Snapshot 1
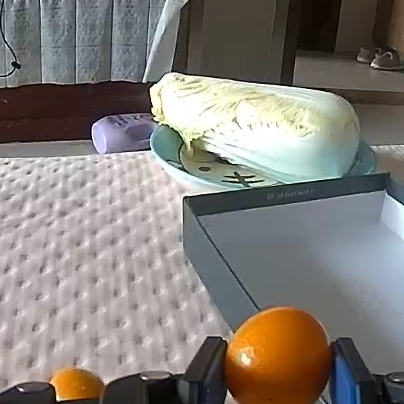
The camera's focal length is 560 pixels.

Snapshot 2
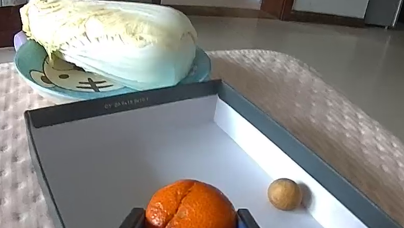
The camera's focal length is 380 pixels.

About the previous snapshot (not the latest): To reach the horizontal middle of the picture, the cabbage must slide left.
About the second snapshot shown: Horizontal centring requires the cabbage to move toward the right.
